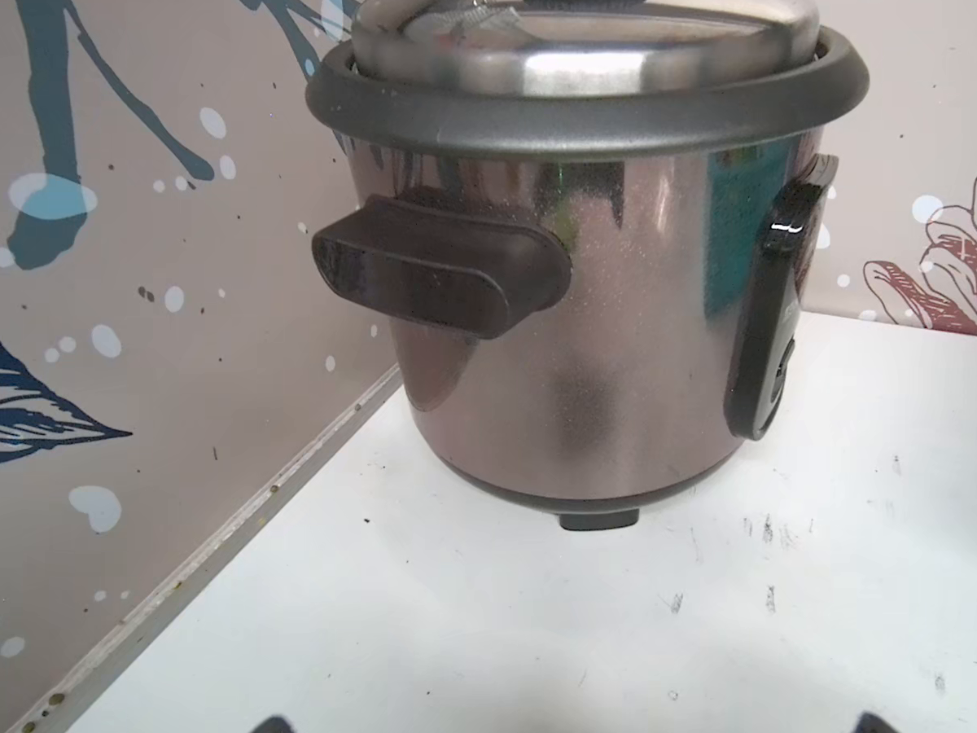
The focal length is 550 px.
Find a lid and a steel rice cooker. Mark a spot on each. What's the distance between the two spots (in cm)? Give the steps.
Lid: pixel (562, 24), depth ≈ 15.7 cm
Steel rice cooker: pixel (578, 111), depth ≈ 14.0 cm
Difference across the image ≈ 3.3 cm
Depth difference = 15.7 − 14.0 = 1.7 cm
Straight-line distance = √(difference across the image² + depth difference²) = √(3.3² + 1.7²) = 3.7 cm
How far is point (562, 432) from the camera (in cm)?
21.2
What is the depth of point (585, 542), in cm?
25.9
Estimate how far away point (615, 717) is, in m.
0.20
